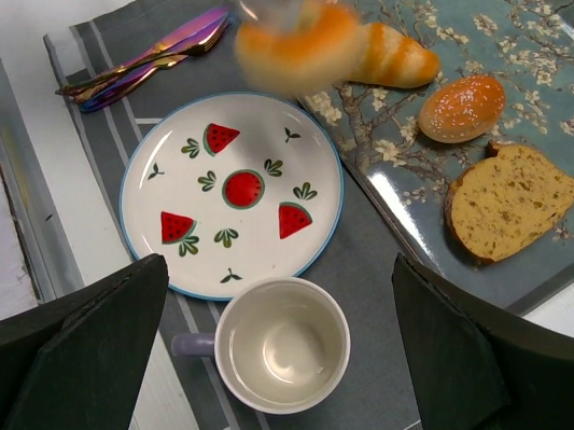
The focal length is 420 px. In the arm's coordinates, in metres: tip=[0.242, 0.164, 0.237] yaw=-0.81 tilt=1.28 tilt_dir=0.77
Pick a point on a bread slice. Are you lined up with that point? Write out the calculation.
Bread slice: at (514, 195)
Going straight down, the gripper lands at: (300, 338)
Error right in the picture: about 0.182 m
Error up in the picture: about 0.115 m
Picture right, in the arm's axes = (cos(yaw), sin(yaw)) = (cos(-0.81), sin(-0.81)) = (0.689, -0.724)
Picture up, in the arm's axes = (-sin(yaw), cos(yaw)) = (0.724, 0.689)
Move = error right * picture right + error up * picture up = 0.182 * (0.689, -0.724) + 0.115 * (0.724, 0.689) = (0.209, -0.053) m
Goal = tip + move = (0.242, 0.164) + (0.209, -0.053) = (0.451, 0.111) m
Length of the move = sqrt(0.209^2 + (-0.053)^2) = 0.216 m
Lined up (within 0.02 m)? 0.216 >= 0.02, so no
